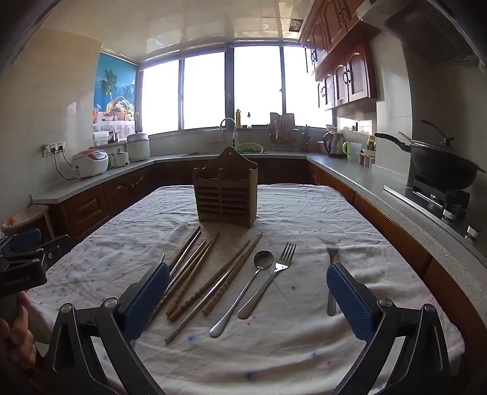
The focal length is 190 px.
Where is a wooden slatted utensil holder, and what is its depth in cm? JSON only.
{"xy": [225, 185], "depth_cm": 42.6}
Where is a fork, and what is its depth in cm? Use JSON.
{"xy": [283, 263], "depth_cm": 31.6}
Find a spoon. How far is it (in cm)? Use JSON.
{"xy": [262, 259], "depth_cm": 32.5}
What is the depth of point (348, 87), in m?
1.009
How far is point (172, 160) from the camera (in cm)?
161.8
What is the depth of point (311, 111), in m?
1.994
